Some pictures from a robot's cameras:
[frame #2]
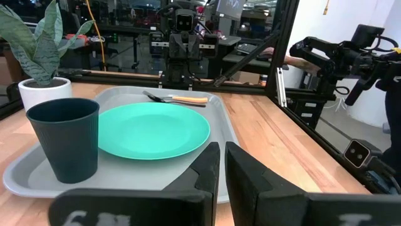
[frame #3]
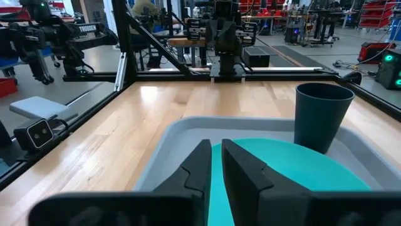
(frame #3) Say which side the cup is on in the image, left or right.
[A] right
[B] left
A

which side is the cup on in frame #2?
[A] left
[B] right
A

